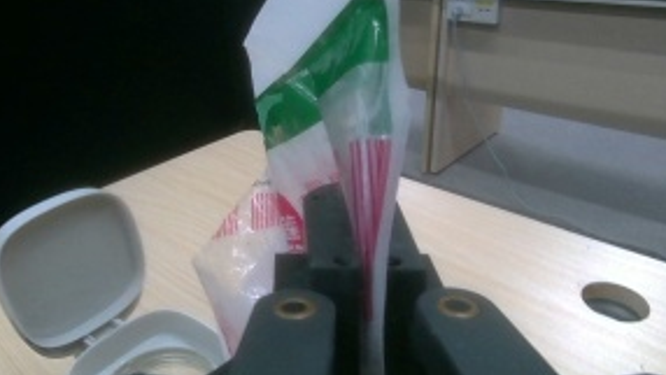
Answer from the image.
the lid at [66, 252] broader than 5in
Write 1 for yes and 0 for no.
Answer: 0
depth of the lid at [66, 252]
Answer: roughly 25.6cm
